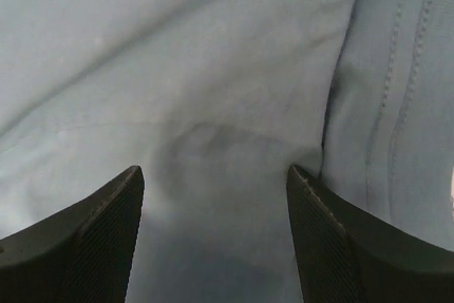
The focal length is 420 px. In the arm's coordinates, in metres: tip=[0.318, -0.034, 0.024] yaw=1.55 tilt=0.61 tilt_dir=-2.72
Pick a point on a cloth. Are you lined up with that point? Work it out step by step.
Cloth: at (157, 18)
Going straight down, the gripper lands at: (218, 169)
Offset right in the picture ≈ -0.021 m
Offset up in the picture ≈ 0.055 m
Picture right, in the arm's axes = (cos(yaw), sin(yaw)) = (cos(1.55), sin(1.55)) = (0.021, 1.000)
Picture up, in the arm's axes = (-sin(yaw), cos(yaw)) = (-1.000, 0.021)
Move = offset right × picture right + offset up × picture up = -0.021 × (0.021, 1.000) + 0.055 × (-1.000, 0.021) = (-0.055, -0.020) m
Target = tip + move = (0.318, -0.034) + (-0.055, -0.020) = (0.263, -0.054) m
Distance to move = √((-0.055)² + (-0.020)²) = 0.059 m
Lined up (within 0.02 m)? 0.059 ≥ 0.02, so no
